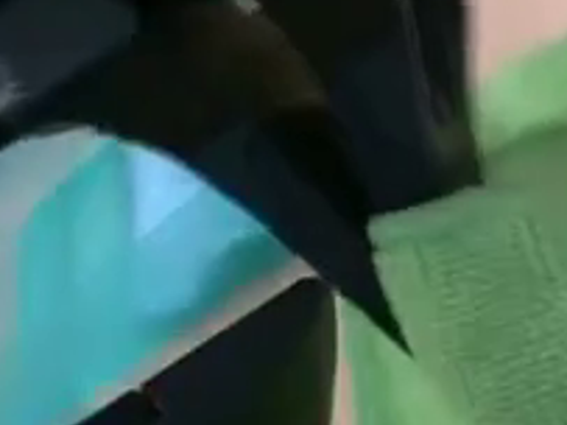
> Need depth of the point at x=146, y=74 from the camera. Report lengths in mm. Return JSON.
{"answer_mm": 134}
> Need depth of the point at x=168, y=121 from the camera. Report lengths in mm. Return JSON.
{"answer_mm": 140}
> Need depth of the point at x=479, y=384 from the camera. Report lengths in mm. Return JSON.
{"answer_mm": 133}
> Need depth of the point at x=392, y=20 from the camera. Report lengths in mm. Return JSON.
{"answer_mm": 124}
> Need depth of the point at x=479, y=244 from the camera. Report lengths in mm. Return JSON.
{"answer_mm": 128}
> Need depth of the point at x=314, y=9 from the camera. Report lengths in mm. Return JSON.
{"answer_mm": 124}
